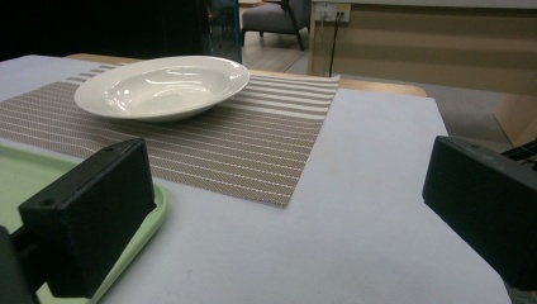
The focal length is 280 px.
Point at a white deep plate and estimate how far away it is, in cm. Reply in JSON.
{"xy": [162, 89], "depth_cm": 40.1}
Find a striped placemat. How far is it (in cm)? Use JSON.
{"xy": [232, 151], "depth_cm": 27.9}
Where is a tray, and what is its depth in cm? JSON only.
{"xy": [31, 167], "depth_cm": 25.4}
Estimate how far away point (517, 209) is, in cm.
6.5
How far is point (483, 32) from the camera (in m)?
1.225
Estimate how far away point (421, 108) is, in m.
0.354
